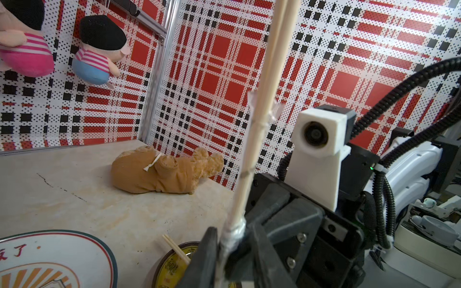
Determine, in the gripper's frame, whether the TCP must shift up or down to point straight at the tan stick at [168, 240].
For pointing at the tan stick at [168, 240], the required vertical shift in the gripper's own frame is down.
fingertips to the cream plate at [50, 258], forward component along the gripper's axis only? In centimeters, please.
In the pointing direction, the distance still to close between the jaws and the cream plate at [50, 258] is 7.8 cm.
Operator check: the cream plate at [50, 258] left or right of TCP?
To line up with the cream plate at [50, 258], the gripper must shift left.
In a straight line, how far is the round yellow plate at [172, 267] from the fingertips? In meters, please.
Right now, the round yellow plate at [172, 267] is 0.271 m from the gripper tips.
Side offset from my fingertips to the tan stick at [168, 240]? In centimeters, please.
The left/right displacement of the tan stick at [168, 240] relative to the tool tip is 12.5 cm left.
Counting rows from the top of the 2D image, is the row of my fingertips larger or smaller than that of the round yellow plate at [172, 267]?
The row number is smaller for the fingertips.
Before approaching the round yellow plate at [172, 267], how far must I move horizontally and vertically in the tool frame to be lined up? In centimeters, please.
The sideways and vertical offset from the gripper's axis to the round yellow plate at [172, 267] is 10.8 cm left and 22.7 cm down.
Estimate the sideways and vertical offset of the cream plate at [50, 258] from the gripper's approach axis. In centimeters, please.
To line the gripper up with the cream plate at [50, 258] in its own frame, it should move 26.8 cm left and 16.2 cm down.
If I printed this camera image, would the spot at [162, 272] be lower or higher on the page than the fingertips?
The spot at [162, 272] is lower in the camera image.
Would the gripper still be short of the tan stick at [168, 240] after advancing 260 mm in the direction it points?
nope
